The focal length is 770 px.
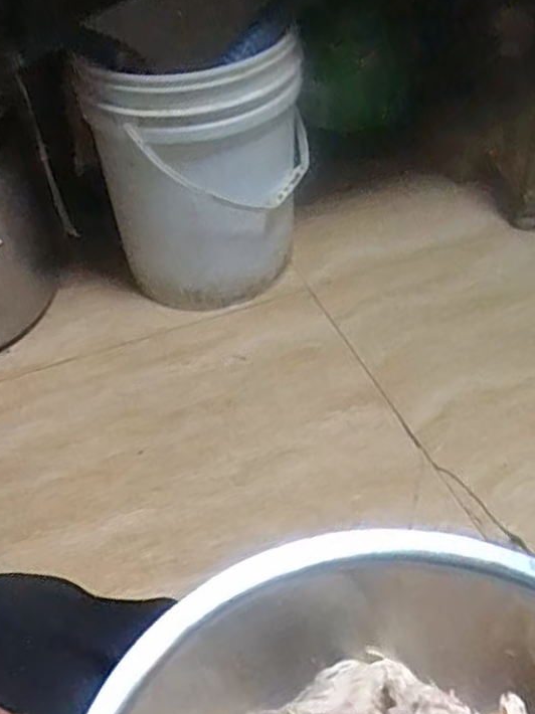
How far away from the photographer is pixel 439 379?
1.073 metres

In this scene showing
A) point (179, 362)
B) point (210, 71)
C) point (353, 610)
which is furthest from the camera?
point (179, 362)

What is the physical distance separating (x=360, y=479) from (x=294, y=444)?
0.097m

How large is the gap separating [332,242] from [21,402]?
583 millimetres

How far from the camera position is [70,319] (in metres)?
1.222

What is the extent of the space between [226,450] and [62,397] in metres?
0.268

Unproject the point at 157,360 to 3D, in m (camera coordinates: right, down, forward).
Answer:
(-0.163, 0.005, 1.126)

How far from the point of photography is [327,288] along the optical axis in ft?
4.055

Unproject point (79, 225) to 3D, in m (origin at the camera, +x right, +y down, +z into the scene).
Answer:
(-0.286, -0.200, 1.158)

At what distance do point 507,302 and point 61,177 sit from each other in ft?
2.250

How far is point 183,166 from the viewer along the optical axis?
1.006 metres

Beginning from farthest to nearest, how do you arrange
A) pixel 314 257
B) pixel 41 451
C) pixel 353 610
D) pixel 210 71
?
pixel 314 257, pixel 41 451, pixel 210 71, pixel 353 610

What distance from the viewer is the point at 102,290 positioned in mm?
1261

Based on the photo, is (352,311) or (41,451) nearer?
(41,451)

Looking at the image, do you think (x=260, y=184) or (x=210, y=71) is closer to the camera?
(x=210, y=71)

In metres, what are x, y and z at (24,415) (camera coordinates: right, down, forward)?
(-0.345, 0.084, 1.069)

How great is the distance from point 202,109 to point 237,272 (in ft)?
0.955

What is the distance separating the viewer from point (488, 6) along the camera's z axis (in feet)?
4.021

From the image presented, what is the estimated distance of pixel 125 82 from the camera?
0.918m

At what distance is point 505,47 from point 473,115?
0.115m

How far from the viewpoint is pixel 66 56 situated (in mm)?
953

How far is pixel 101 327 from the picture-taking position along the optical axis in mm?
1196

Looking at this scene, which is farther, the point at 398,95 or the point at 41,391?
the point at 398,95
